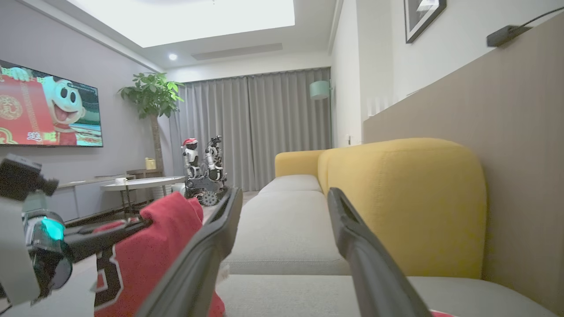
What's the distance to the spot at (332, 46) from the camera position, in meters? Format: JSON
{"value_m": 3.300}

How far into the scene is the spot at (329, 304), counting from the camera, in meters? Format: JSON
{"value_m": 0.387}

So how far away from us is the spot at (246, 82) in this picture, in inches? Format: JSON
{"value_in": 151.7}

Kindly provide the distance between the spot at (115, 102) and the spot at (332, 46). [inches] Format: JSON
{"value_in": 126.1}

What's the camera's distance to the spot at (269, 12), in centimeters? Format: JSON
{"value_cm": 259.7}

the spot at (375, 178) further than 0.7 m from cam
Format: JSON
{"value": false}

